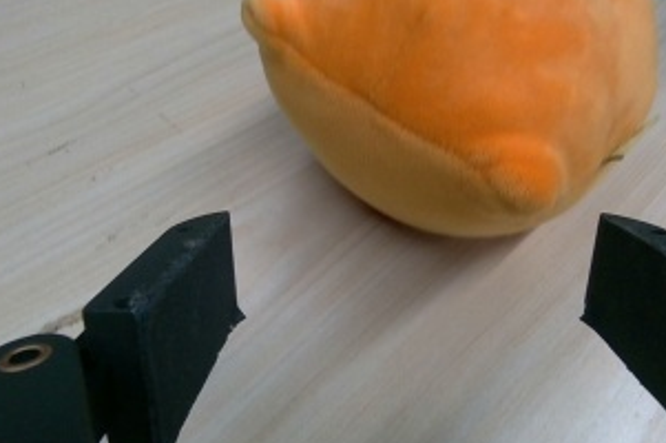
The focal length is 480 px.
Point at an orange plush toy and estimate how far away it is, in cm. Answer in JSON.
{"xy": [459, 54], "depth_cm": 12.3}
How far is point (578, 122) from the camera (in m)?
0.128
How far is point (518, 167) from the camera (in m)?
0.121
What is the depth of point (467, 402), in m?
0.154
